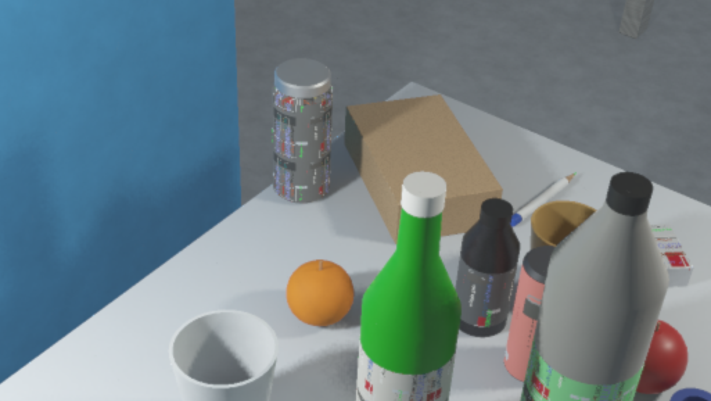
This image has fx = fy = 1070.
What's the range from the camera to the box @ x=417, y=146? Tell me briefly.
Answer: The box @ x=417, y=146 lies at roughly 120.2 cm from the camera.
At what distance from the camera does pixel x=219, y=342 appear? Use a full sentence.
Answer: From the viewpoint of this photo, pixel x=219, y=342 is 92.9 cm away.
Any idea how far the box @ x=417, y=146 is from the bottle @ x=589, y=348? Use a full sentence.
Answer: Taking depth into account, the box @ x=417, y=146 and the bottle @ x=589, y=348 are 47.4 cm apart.
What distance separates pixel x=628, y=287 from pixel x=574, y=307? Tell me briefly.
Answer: distance from pixel x=628, y=287 to pixel x=574, y=307 is roughly 4.1 cm
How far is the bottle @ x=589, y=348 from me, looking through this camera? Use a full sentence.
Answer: In this image, the depth of the bottle @ x=589, y=348 is roughly 77.1 cm.
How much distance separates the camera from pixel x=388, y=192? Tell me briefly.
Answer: The depth at pixel x=388, y=192 is 114.5 cm.
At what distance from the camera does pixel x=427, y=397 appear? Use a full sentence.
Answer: In this image, the depth of pixel x=427, y=397 is roughly 82.0 cm.
